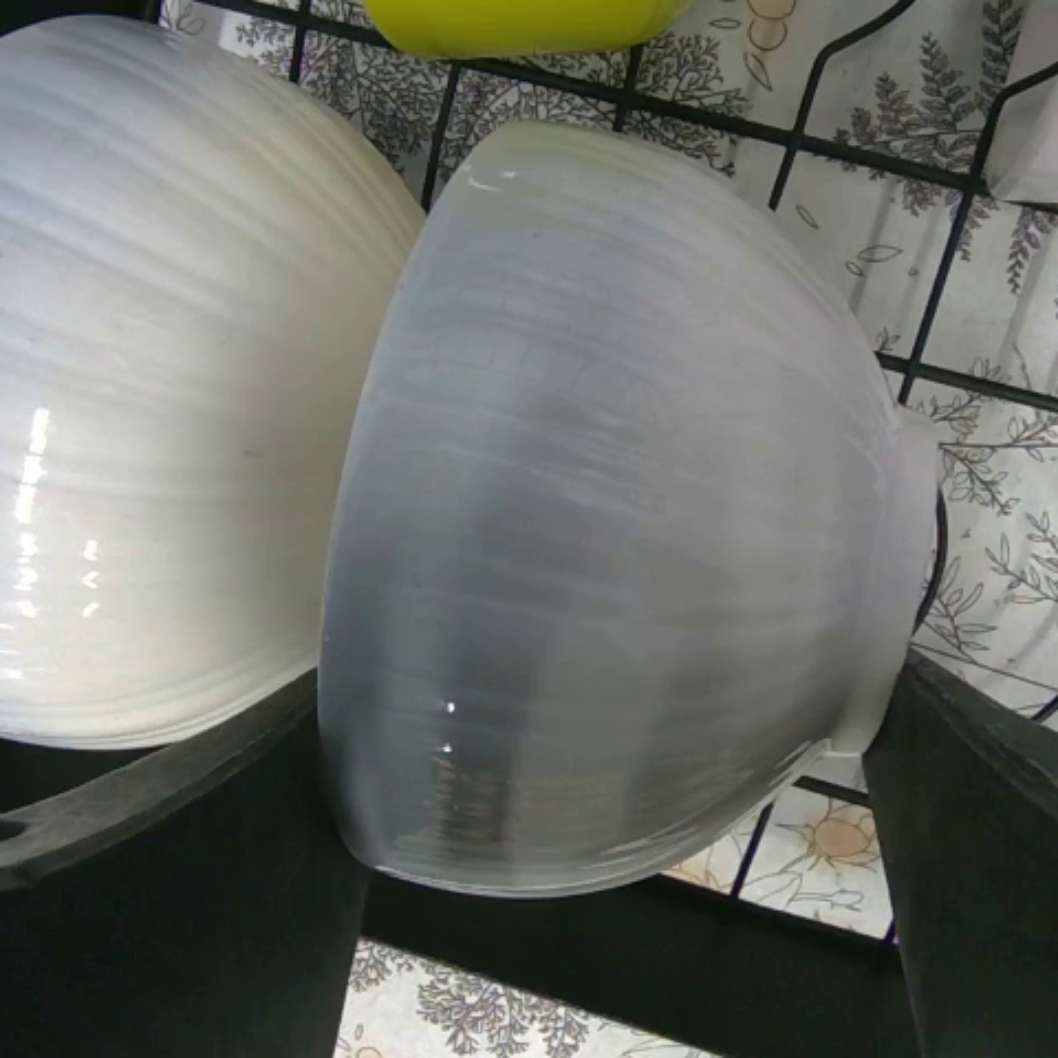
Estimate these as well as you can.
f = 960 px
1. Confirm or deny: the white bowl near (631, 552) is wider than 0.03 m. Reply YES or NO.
YES
